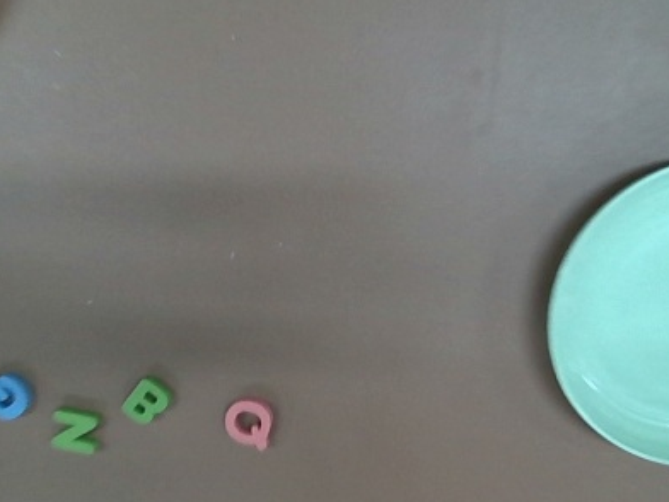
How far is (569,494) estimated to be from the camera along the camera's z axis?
448 millimetres

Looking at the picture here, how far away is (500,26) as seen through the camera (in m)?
0.407

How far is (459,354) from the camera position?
440mm

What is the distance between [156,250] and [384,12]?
21.0 cm

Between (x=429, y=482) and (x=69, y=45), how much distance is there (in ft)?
1.237

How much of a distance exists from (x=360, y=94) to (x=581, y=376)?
229 millimetres

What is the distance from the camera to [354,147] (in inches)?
16.72

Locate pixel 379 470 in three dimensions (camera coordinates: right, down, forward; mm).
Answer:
(32, 155, 457)

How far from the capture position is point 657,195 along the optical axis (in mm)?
407

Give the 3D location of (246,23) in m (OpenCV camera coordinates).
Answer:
(-0.054, -0.140, 0.418)

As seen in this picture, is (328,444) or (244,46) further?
(328,444)

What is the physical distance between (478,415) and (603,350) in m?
0.093

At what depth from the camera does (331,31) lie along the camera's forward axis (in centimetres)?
41.5

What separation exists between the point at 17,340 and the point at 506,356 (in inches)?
13.36

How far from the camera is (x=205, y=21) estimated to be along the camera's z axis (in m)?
0.420

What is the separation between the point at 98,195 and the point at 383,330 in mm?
209

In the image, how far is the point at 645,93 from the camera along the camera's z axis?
40.6 cm

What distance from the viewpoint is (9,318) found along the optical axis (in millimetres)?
461

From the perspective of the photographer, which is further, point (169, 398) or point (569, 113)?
point (169, 398)

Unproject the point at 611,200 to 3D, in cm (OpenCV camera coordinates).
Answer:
(16.5, -3.0, 39.2)
